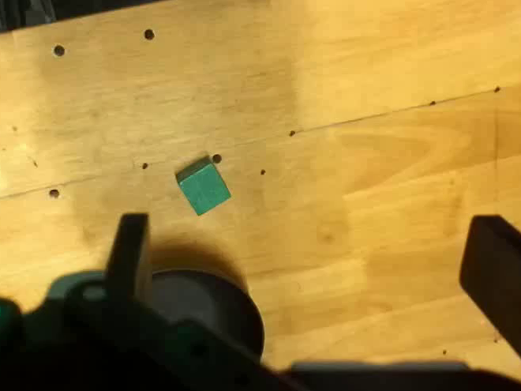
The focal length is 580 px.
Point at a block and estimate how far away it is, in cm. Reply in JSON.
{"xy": [207, 189], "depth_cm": 54.1}
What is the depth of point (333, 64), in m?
0.539
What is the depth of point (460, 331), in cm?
64.4
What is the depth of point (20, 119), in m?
0.520
